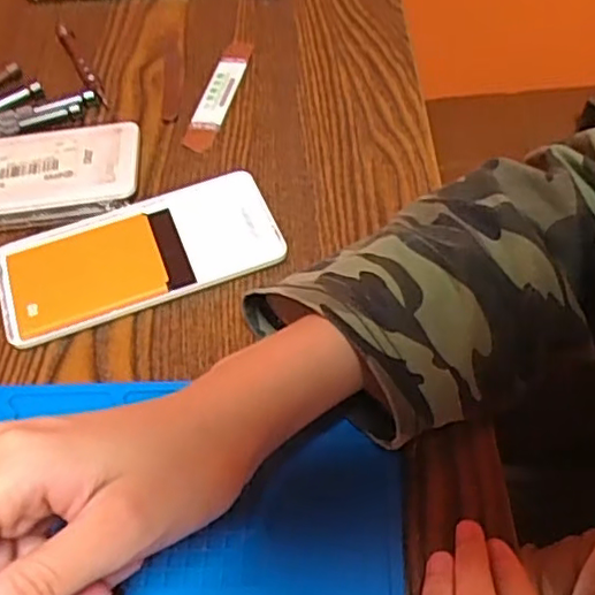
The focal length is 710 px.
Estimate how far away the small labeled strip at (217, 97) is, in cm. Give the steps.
Opposite edges: (242, 42), (193, 151)
Real size ≈ 8.2 cm
Size in pixels = √((242 - 193)² + (151 - 42)²) = 120 px
Distance = focal length · real size / size in pixels = 710 · 8.2 / 120 = 48.5 cm
